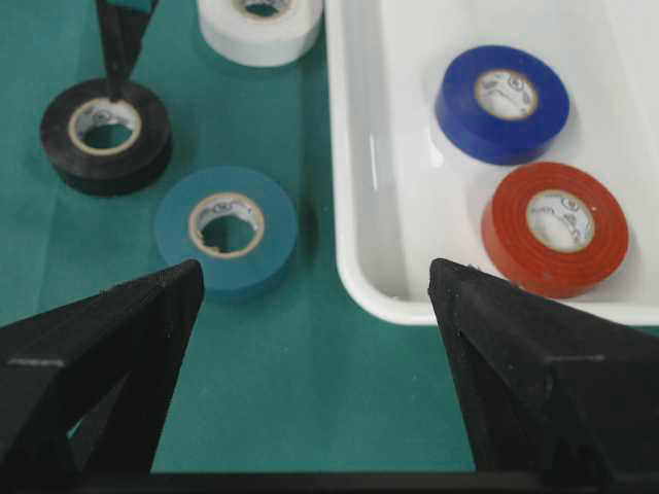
true distance the surface at column 131, row 166 to the surface at column 168, row 162 - 1.1 inches
distance camera to the surface at column 25, row 466 - 3.2 inches
camera range to the surface at column 593, row 64 - 17.0 inches
true distance the surface at column 244, row 43 to the surface at column 25, row 466 - 13.6 inches
the surface at column 579, row 99 depth estimate - 16.4 inches
